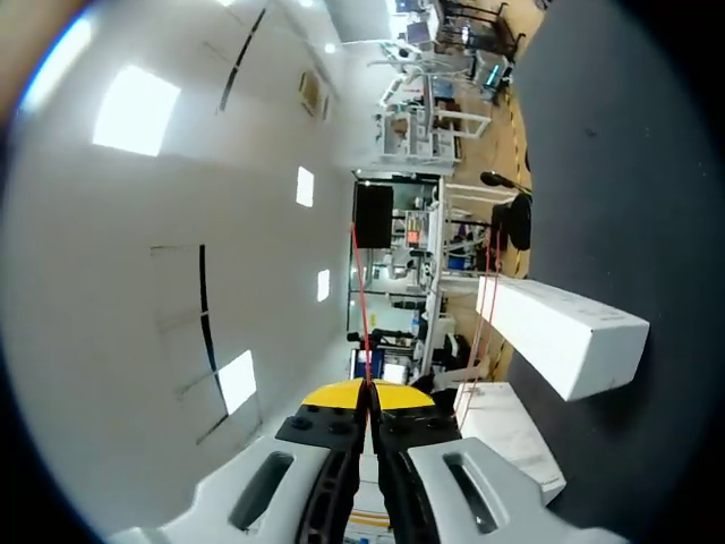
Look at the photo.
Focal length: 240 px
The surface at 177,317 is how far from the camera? Close to 140 cm.
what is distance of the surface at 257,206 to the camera It's roughly 241 cm from the lens.
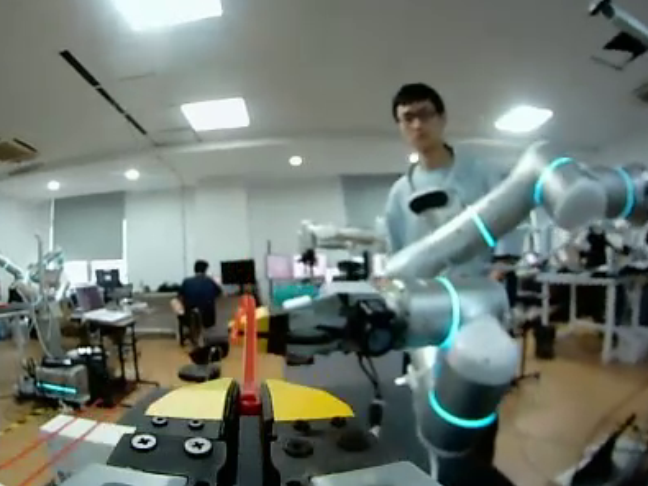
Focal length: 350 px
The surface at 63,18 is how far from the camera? Close to 130 cm.
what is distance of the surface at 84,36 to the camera It's roughly 154 cm from the lens.
